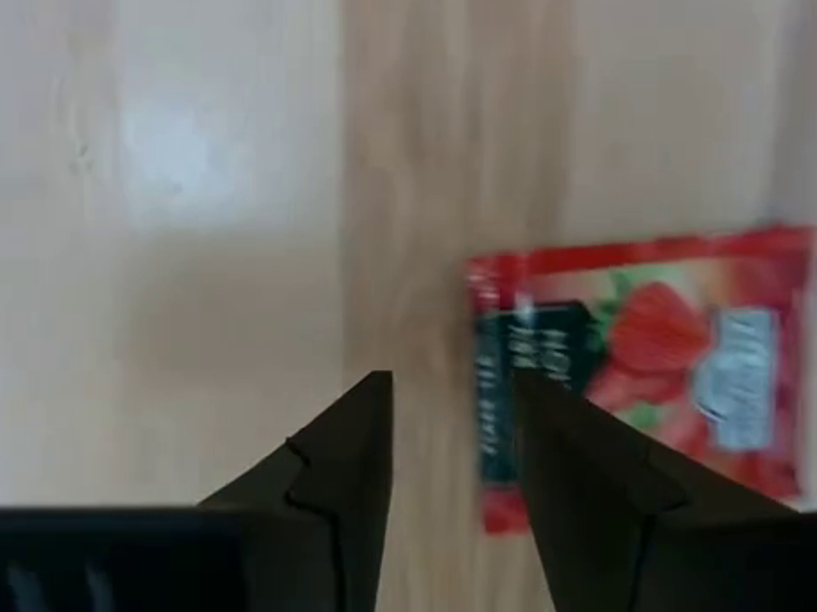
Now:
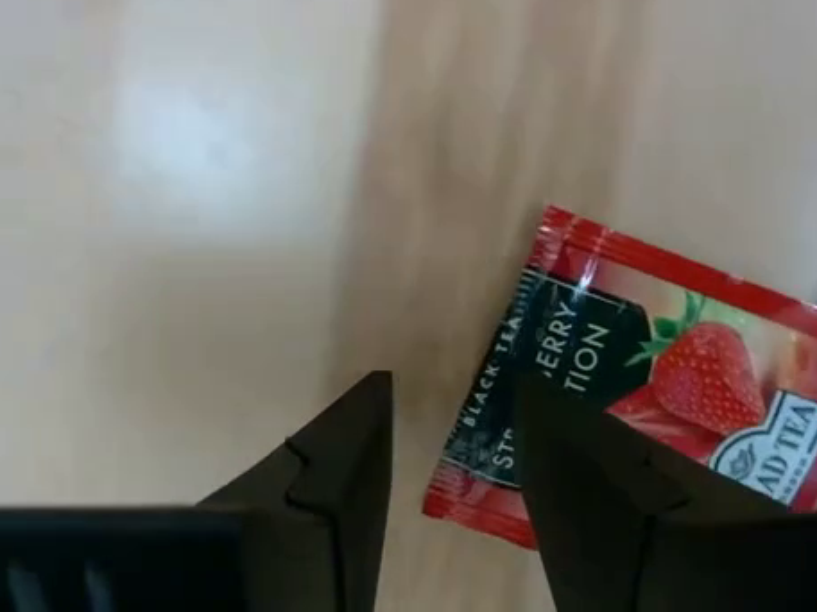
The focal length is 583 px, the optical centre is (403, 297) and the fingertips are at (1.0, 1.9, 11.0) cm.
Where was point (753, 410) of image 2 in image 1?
[703, 337]
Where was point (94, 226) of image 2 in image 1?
[112, 233]
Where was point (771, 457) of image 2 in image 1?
[735, 366]
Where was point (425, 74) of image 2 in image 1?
[388, 69]
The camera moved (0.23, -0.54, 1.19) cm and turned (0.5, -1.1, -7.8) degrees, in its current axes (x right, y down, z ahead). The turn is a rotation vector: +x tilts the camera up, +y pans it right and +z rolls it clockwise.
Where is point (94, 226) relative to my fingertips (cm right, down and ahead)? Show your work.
Match in image 1: (112, 233)
Lens distortion: small
With the camera's turn undone = (112, 233) rotated by (-0.5, 1.1, 7.8) degrees = (137, 201)
Shift in x = 137 − 94 = 43 px
Pixels from centre = 137 − 403 = -266 px
Depth = (focal length × move right − pixels from centre × move ahead) ÷ shift = (583 × 0.23 − (-266) × 1.19) ÷ 43 = (134.09 − (-316.54)) ÷ 43 = 450.63 ÷ 43 = 10.5 cm
Right of the camera = (x − centre x) × depth ÷ focal length = (94 − 403) × 10.5 ÷ 583 = -5.6 cm
Down from the camera = (y − centre y) × depth ÷ focal length = (226 − 297) × 10.5 ÷ 583 = -1.3 cm
From the fingertips = (right, down, depth) − fingertips = (-5.6, -1.3, 10.5) − (1.0, 1.9, 11.0) = (-6.6, -3.2, -0.5) cm
Would closing now pinch that exact spot? no
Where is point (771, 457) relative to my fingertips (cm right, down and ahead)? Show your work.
Match in image 1: (735, 366)
Lens distortion: small
With the camera's turn undone = (735, 366) rotated by (-0.5, 1.1, 7.8) degrees = (737, 418)
Shift in y = 418 − 457 = -39 px
Pixels from centre = 418 − 297 = 121 px
Depth = (focal length × move down − pixels from centre × move ahead) ÷ shift = (583 × (-0.54) − 121 × 1.19) ÷ (-39) = (-314.82 − 143.99) ÷ (-39) = -458.81 ÷ (-39) = 11.8 cm
Right of the camera ≈ 7.6 cm
Down from the camera ≈ 3.3 cm
From the fingertips = (right, down, depth) − fingertips = (7.6, 3.3, 11.8) − (1.0, 1.9, 11.0) = (6.6, 1.4, 0.8) cm
Would closing now pinch that exact spot? no
